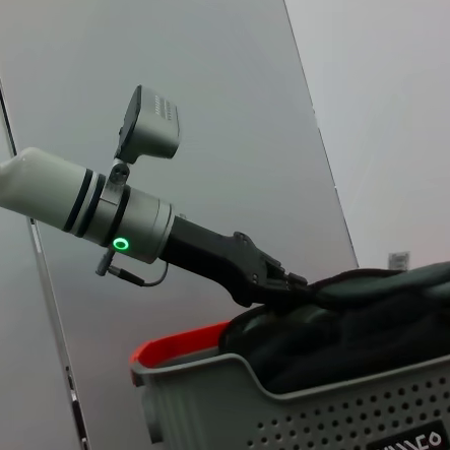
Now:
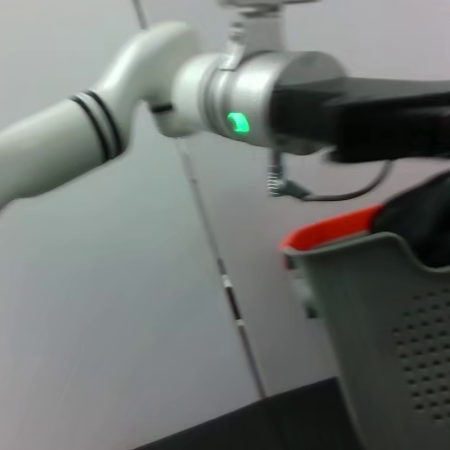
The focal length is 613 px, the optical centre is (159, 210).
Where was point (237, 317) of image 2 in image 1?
[81, 434]
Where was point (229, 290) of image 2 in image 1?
[75, 404]
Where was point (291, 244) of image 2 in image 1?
[139, 359]
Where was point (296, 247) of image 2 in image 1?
[144, 363]
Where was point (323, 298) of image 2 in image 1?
[170, 420]
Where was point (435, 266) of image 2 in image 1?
[277, 393]
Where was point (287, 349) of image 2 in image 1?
out of view
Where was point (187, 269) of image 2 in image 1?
[29, 380]
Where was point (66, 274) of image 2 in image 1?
out of view
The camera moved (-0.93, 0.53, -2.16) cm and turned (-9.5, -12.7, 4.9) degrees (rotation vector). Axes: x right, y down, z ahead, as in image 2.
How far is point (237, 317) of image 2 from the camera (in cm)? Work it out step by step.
In image 1: (81, 434)
Lens distortion: small
Without the rotation = (81, 434) rotated by (9.5, 12.7, -4.9) degrees = (232, 324)
Disparity in y = 324 − 317 = 7 px, too small to triangulate
Estimated depth ≈ 76.4 cm
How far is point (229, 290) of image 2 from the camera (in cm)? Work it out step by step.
In image 1: (75, 404)
Lens distortion: small
Without the rotation = (75, 404) rotated by (9.5, 12.7, -4.9) degrees = (224, 297)
Disparity in y = 297 − 290 = 7 px, too small to triangulate
Estimated depth ≈ 76.7 cm
